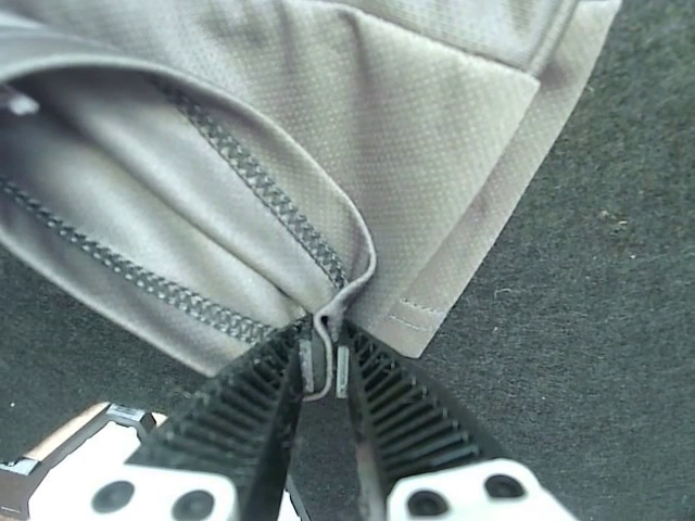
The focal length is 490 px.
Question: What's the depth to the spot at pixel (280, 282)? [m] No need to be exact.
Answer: 0.15 m

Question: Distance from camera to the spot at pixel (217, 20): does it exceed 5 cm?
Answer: Yes

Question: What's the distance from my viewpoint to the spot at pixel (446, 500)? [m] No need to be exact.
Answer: 0.07 m

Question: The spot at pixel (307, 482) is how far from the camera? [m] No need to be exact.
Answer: 0.20 m

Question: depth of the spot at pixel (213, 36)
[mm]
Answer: 124 mm

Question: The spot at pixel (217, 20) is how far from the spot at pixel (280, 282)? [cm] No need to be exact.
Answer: 7 cm

